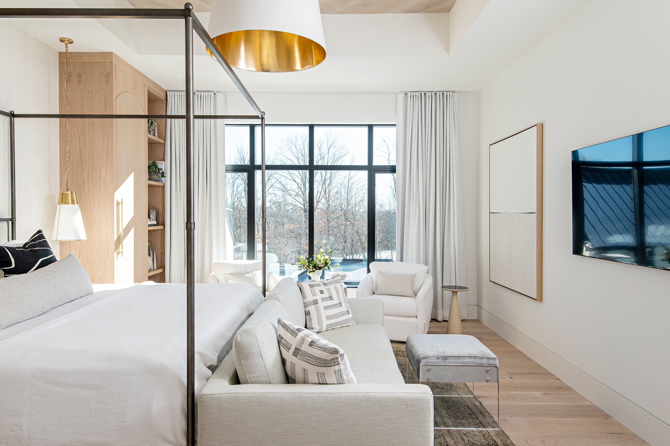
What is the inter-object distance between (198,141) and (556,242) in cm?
381

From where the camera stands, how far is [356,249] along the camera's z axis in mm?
5227

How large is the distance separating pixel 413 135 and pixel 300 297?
275 cm

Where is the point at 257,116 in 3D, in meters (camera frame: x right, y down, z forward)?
(-0.55, -0.75, 2.95)

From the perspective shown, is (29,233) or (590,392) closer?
(590,392)

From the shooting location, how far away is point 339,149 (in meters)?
5.21

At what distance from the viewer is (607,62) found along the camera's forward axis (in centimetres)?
258

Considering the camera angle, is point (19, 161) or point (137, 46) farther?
point (137, 46)

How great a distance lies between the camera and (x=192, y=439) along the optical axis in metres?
1.52

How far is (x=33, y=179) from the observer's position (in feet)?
10.9

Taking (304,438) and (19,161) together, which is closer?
(304,438)

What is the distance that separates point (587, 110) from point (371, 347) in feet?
6.90

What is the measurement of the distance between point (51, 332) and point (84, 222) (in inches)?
87.4

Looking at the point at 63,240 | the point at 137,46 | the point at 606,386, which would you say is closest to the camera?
the point at 606,386

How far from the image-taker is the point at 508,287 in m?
4.03

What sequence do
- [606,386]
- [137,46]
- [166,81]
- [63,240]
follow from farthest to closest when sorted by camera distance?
1. [166,81]
2. [137,46]
3. [63,240]
4. [606,386]

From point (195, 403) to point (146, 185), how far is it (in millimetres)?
3371

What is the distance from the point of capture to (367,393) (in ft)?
5.01

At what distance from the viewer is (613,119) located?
99.6 inches

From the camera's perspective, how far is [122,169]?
3.85 m

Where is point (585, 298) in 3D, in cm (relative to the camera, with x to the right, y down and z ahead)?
(170, 51, 285)

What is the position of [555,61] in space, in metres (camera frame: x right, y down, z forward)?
(1.66, -1.22, 3.16)

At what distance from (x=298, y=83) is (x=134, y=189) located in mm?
2022
